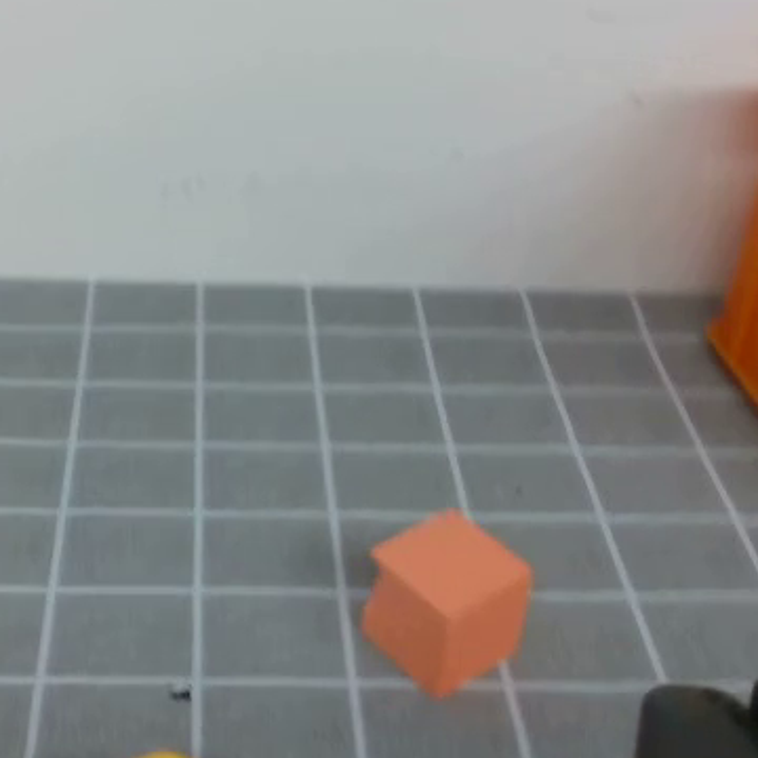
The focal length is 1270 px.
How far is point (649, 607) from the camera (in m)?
0.450
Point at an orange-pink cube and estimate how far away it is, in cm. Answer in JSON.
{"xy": [445, 601], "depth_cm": 38.5}
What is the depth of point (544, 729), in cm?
40.5
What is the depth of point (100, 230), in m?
0.570
